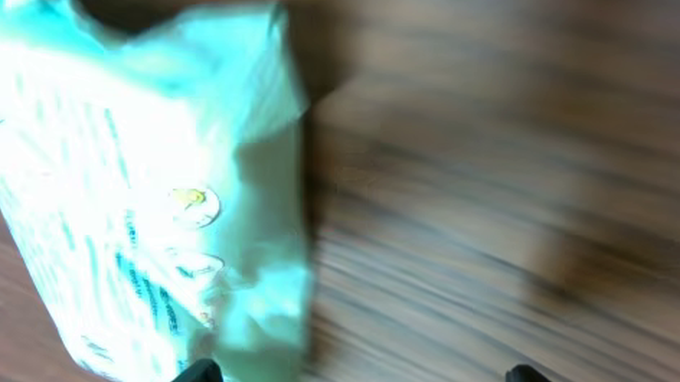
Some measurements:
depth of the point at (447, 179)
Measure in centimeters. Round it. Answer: Roughly 10 centimeters from the viewpoint.
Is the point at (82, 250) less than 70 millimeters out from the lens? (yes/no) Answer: No.
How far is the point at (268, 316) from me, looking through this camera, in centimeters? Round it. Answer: Around 12 centimeters.
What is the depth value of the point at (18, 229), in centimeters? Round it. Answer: 12 centimeters.
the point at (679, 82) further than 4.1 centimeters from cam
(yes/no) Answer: Yes.
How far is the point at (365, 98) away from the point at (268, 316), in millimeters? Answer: Around 60 millimeters.
